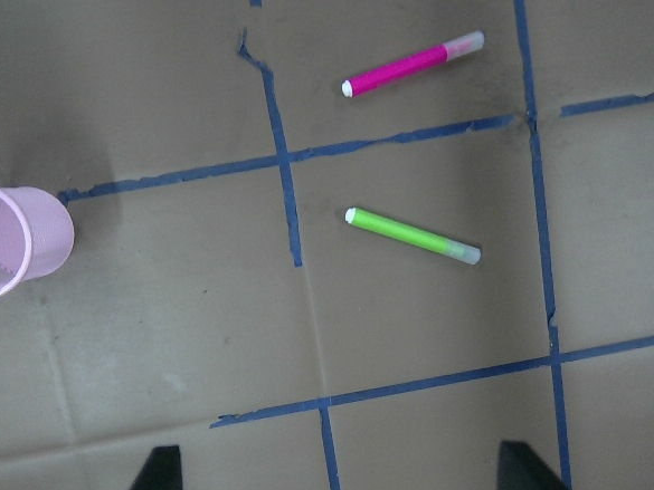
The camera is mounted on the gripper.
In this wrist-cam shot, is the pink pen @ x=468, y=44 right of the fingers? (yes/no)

Yes

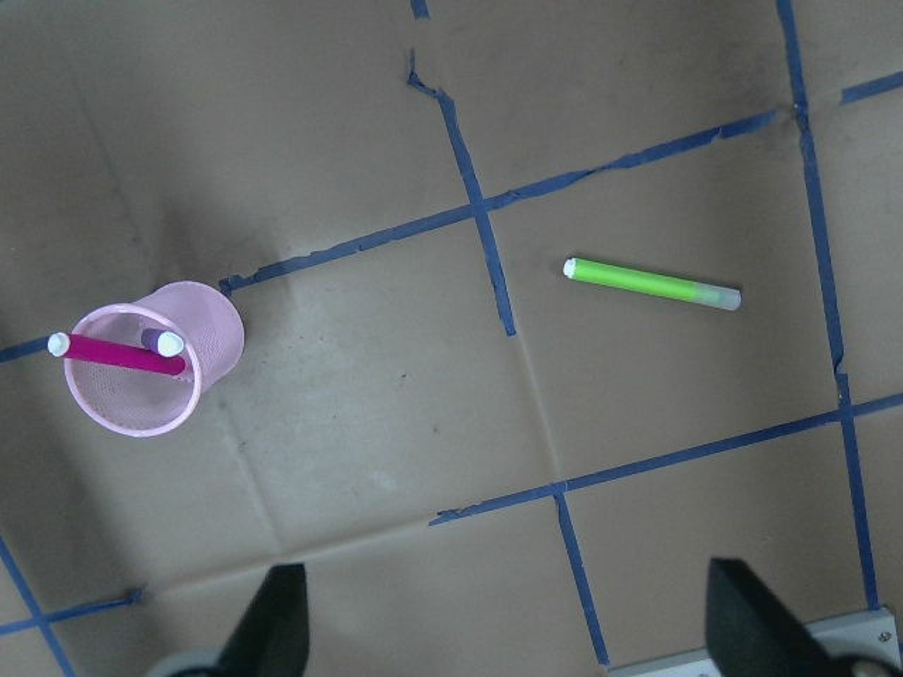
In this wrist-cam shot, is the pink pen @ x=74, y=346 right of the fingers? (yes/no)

No

